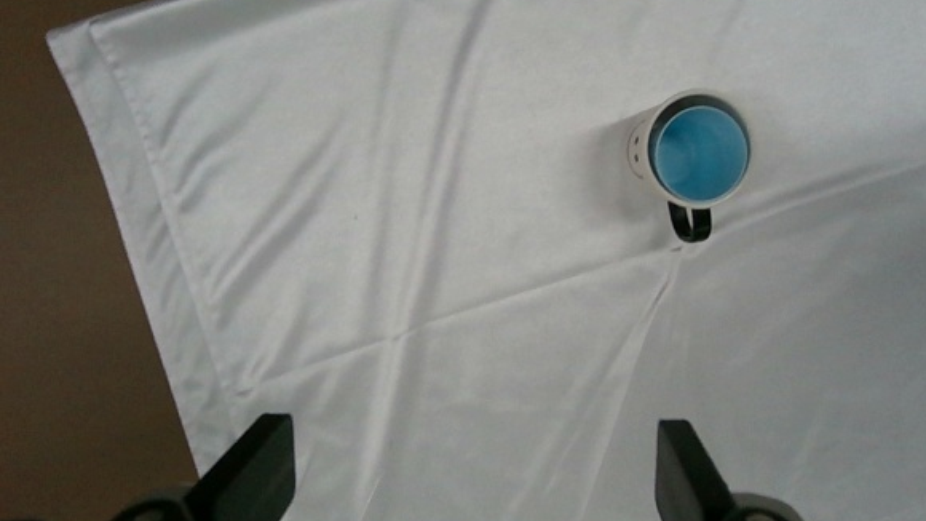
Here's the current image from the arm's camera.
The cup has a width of 9.0 centimeters.
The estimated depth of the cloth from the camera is 56.5 centimeters.
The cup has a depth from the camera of 56.5 centimeters.
